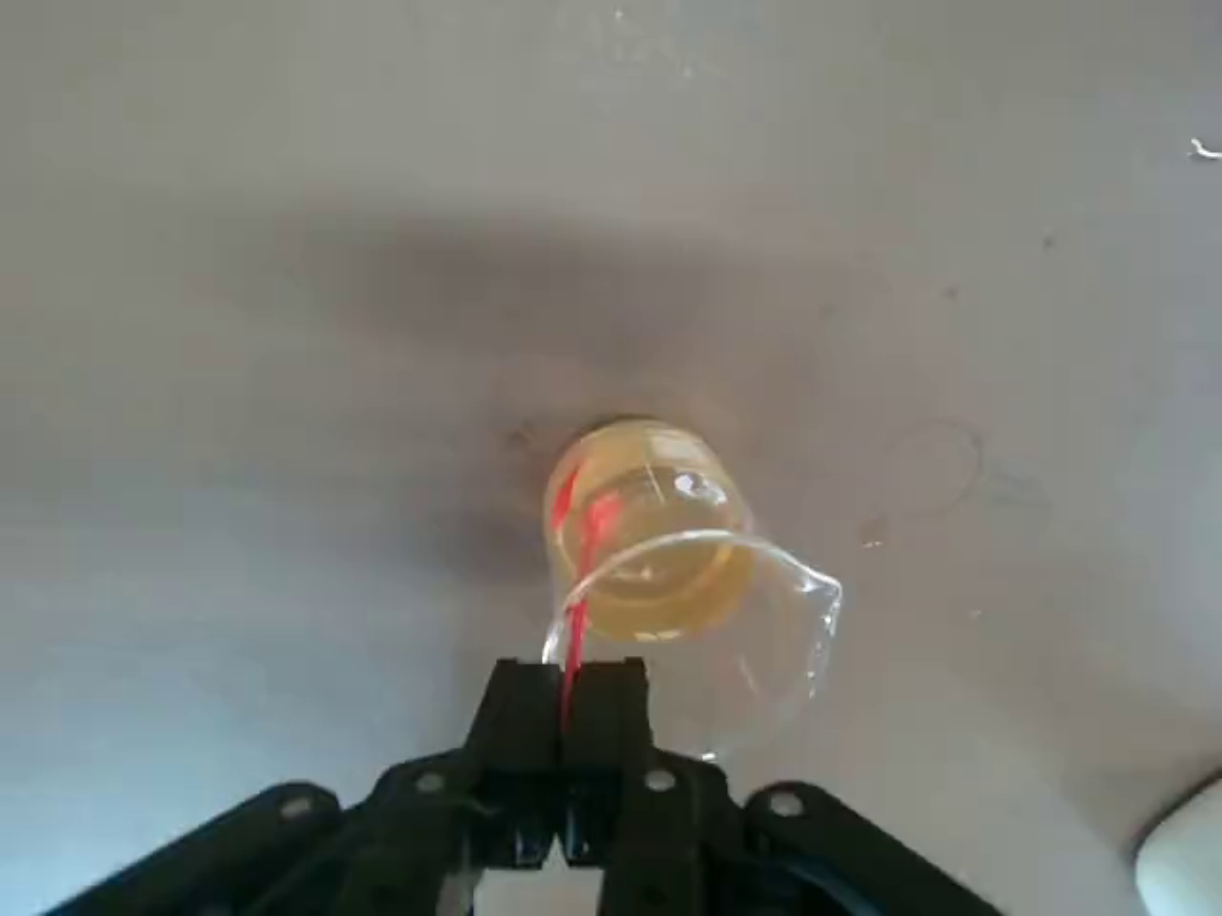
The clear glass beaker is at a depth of 27 centimeters.
